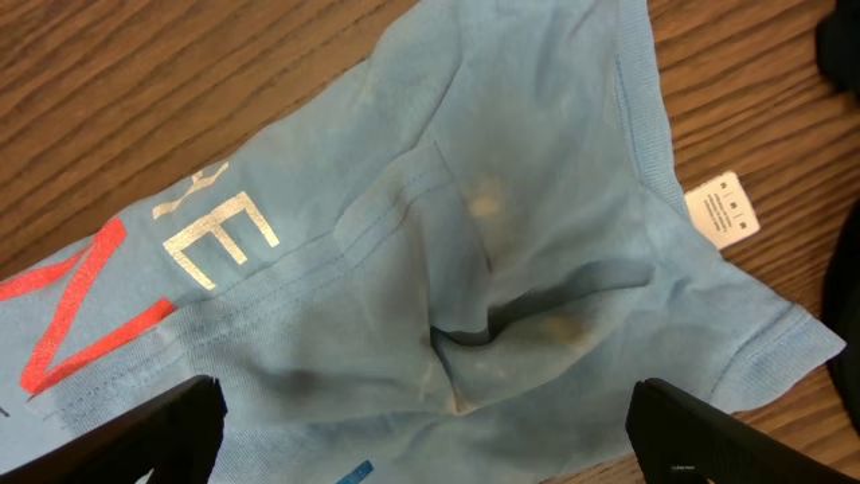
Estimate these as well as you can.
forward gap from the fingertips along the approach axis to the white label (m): 0.089
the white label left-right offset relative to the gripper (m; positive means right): 0.116
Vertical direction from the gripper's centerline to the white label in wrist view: up
